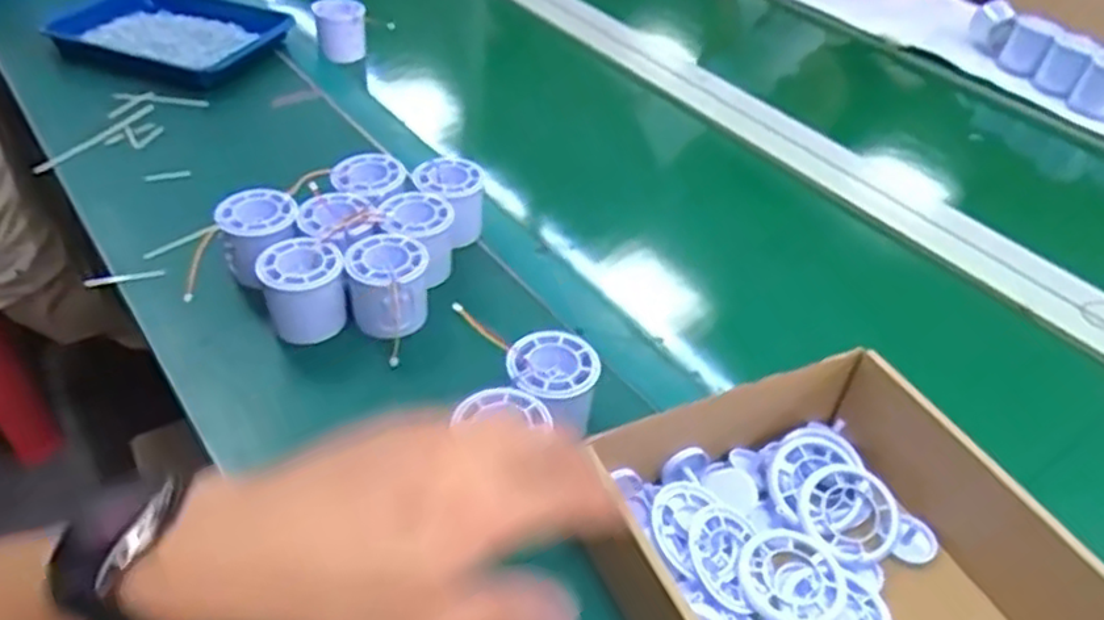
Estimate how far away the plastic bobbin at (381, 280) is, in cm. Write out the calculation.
Endpoints: (386, 233), (386, 340)
Real size ≈ 7.5 cm
Size in pixels = 340 - 233 = 107 px
Focal length ≈ 820 px
Distance = focal length · real size / size in pixels = 820 · 7.5 / 107 = 57.5 cm
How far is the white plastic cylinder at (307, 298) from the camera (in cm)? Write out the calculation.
Endpoints: (301, 237), (301, 345)
Real size ≈ 7.5 cm
Size in pixels = 345 - 237 = 108 px
Distance = focal length · real size / size in pixels = 820 · 7.5 / 108 = 56.9 cm
